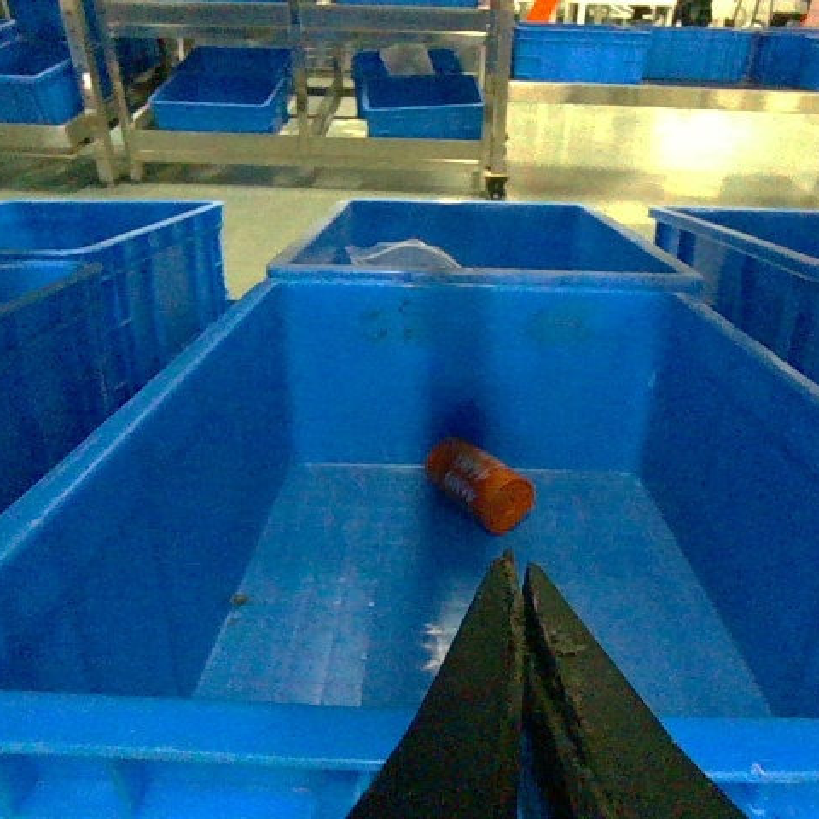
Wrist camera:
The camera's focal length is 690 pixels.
<question>Grasp planning: width of the orange cap?</question>
<answer>about 4.1 centimeters</answer>
